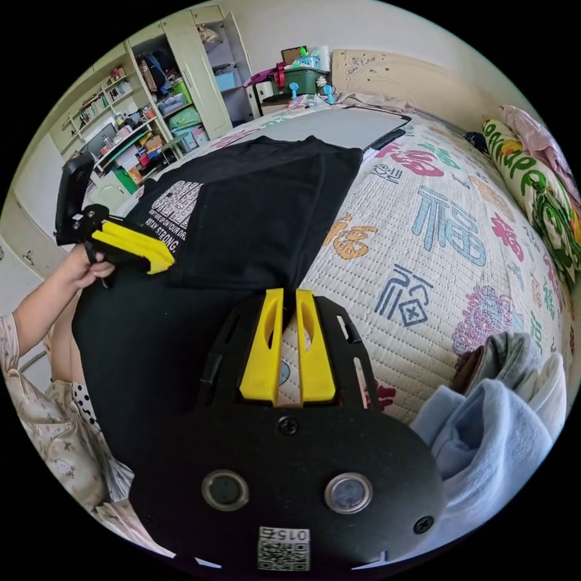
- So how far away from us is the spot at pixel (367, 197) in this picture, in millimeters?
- ~257 millimeters
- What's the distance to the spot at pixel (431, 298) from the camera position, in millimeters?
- ~175 millimeters
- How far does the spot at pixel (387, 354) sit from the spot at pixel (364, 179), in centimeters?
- ~32.1 centimeters
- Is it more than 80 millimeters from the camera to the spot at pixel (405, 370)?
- yes
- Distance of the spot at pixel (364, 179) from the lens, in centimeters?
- ~28.0 centimeters
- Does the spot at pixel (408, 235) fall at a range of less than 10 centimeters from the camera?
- no
